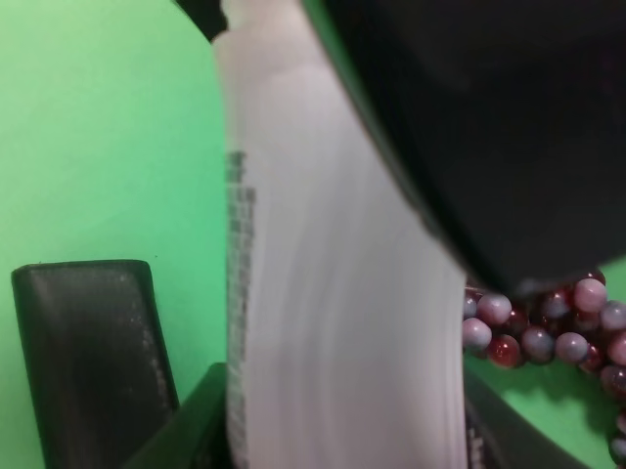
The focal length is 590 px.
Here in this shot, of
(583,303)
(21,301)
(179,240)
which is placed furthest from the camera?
(179,240)

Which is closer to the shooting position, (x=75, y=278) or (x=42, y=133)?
(x=75, y=278)

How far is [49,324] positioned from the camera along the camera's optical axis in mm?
305

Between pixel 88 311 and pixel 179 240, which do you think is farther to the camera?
pixel 179 240

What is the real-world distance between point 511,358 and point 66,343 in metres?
0.241

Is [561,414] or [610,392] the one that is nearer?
[610,392]

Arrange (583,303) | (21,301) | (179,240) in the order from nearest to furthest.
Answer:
(21,301) < (583,303) < (179,240)

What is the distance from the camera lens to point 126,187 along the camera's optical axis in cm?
37.4

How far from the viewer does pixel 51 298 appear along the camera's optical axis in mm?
309

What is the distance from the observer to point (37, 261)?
347 mm

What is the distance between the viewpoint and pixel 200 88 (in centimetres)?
40.9

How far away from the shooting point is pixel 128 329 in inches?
12.39

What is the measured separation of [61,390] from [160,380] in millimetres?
47

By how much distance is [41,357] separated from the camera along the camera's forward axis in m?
0.301

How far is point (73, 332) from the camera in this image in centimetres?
30.6

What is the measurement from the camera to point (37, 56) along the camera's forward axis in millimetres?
392

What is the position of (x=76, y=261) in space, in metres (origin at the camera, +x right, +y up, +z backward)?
(-0.140, -0.015, -0.352)

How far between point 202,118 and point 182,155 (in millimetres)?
31

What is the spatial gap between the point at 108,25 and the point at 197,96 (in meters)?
0.078

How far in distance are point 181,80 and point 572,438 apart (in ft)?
1.124

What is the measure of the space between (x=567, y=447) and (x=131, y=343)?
268 millimetres

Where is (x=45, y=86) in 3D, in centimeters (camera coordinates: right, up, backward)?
(-17.3, 9.6, -38.6)

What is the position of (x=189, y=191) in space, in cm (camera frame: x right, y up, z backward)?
(-8.0, 2.9, -38.1)
